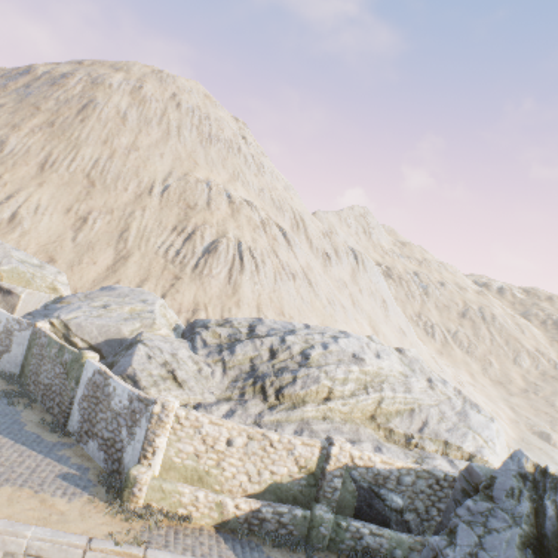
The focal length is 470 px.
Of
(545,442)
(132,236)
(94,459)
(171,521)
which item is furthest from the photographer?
(545,442)

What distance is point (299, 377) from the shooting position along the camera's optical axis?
75.1ft

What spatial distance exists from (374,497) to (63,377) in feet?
44.6

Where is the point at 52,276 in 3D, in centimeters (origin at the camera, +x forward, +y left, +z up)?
(3315, 1638, 17)

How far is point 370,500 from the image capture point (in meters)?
16.6

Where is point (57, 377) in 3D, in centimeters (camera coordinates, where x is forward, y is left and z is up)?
(2077, 1000, -441)

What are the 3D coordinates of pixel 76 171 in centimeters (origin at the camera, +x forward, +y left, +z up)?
(6176, 2743, 1449)

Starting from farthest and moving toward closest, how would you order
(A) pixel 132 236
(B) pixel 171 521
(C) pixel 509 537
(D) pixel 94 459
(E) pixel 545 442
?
1. (E) pixel 545 442
2. (A) pixel 132 236
3. (D) pixel 94 459
4. (B) pixel 171 521
5. (C) pixel 509 537

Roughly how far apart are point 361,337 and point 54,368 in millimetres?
17292

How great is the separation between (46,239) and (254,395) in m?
38.8

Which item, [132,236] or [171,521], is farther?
[132,236]

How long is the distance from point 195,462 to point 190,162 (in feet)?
220

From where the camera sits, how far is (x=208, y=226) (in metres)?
61.0

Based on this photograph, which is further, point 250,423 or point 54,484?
point 250,423

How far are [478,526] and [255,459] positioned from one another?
671 centimetres

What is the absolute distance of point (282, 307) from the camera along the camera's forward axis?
5597cm

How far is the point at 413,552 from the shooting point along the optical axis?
1608 centimetres

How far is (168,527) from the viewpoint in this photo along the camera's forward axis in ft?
45.9

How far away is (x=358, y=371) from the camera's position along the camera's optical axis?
24426 mm

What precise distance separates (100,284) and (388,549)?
39.2 metres

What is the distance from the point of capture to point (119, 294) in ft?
103

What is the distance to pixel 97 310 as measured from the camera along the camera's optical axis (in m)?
26.6

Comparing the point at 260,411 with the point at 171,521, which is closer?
the point at 171,521
